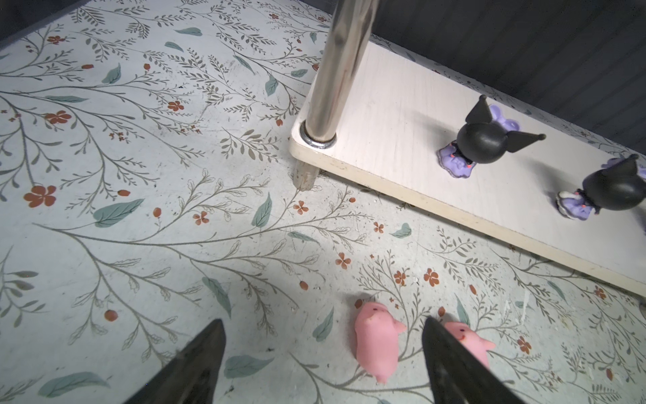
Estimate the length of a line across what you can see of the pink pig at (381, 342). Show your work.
Actual size: about 3.0 cm
Edge pixels: (357, 337), (398, 347)
Size in the image = sqrt((398 - 357)^2 + (347 - 337)^2) = 42 px
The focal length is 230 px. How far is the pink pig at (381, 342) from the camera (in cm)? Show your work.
Depth = focal length * actual size / size in the image = 230 * 3.0 / 42 = 16.4 cm
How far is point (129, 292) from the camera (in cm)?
15.5
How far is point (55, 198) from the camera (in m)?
0.169
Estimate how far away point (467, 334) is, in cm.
18.1
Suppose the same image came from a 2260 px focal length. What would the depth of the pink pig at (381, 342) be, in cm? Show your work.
Depth = focal length * actual size / size in the image = 2260 * 3.0 / 42 = 161.4 cm
